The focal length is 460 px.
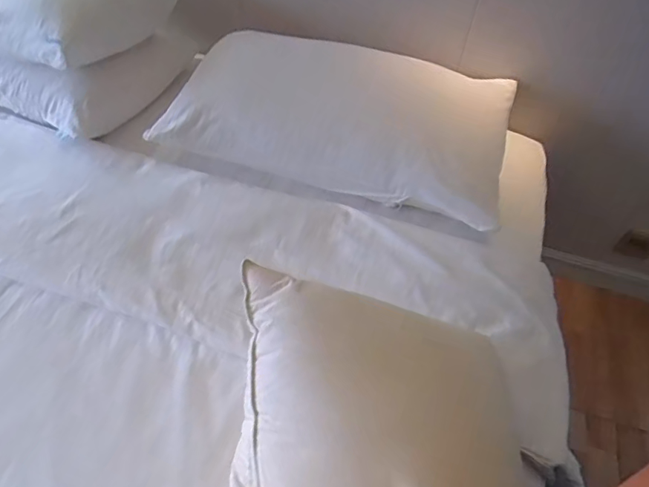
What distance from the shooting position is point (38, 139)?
3.417 feet

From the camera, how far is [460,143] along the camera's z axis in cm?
114.2

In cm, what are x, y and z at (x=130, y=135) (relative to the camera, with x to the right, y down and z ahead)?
(-45.8, -25.5, 109.5)

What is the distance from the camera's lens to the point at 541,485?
0.681 meters

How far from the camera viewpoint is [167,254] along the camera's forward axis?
2.840 feet

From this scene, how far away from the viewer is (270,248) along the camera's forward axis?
2.925 ft

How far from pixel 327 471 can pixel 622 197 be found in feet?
4.230

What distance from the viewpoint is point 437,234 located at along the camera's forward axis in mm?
955

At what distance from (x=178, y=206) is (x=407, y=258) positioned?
461 millimetres

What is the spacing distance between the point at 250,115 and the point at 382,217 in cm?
36.0

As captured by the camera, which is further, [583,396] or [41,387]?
[583,396]

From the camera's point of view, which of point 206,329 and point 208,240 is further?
point 208,240

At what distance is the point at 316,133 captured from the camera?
1009 millimetres

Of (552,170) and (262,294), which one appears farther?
(552,170)

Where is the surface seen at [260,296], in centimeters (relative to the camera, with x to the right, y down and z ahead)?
(-8.7, 7.2, 62.9)

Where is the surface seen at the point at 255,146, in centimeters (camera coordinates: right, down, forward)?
(-14.9, -21.1, 101.1)

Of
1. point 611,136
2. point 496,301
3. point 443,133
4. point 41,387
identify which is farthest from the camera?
point 611,136

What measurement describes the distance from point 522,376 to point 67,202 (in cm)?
87.9

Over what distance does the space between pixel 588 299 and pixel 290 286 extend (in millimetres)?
1308

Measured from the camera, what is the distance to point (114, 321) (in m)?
0.793

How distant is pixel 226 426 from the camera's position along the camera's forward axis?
690 mm

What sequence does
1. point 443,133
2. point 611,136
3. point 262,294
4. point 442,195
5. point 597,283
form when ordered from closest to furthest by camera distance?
point 262,294 → point 442,195 → point 443,133 → point 611,136 → point 597,283

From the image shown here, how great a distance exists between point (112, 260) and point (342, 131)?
0.534 meters
